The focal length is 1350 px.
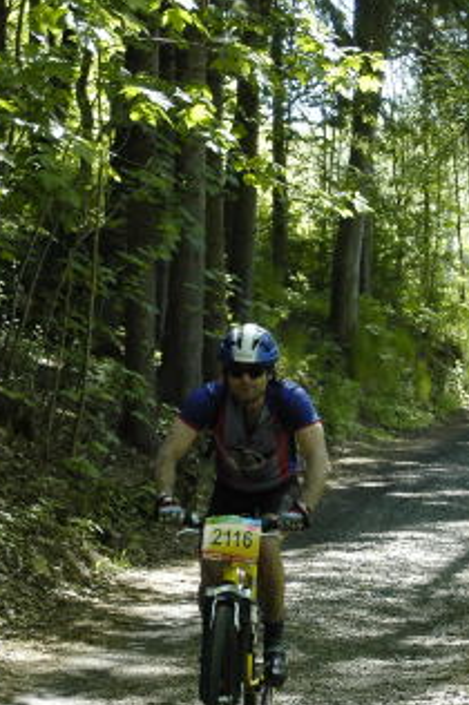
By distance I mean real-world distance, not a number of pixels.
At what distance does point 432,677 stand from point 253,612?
7.93 feet

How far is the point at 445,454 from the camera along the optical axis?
2161 cm

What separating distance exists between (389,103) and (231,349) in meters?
22.4

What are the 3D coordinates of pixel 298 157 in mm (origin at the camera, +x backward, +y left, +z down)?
(-29458, -1384, -4214)

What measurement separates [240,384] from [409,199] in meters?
24.7

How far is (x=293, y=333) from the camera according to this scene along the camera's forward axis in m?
24.9

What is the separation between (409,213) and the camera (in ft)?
103

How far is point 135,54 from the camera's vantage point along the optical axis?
605 inches

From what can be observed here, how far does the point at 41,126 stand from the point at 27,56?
89 centimetres

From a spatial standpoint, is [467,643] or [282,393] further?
[467,643]

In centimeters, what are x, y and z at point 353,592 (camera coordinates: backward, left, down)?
(-1145, -102, 206)

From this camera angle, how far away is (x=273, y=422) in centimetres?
698

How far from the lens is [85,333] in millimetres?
13952

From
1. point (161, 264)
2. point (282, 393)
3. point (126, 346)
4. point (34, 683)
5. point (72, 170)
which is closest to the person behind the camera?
point (282, 393)

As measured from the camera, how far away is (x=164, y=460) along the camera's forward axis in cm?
685

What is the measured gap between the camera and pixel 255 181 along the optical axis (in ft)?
43.6

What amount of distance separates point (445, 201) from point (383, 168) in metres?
1.95

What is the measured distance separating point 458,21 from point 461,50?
6.16ft

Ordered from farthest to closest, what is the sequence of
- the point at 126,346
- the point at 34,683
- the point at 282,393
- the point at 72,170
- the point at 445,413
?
the point at 445,413, the point at 126,346, the point at 72,170, the point at 34,683, the point at 282,393

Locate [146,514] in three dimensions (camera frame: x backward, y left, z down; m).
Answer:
(-13.87, 0.91, 1.66)

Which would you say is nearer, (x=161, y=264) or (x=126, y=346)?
(x=126, y=346)

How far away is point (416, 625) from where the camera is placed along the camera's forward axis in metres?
10.3

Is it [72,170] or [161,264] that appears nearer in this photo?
[72,170]
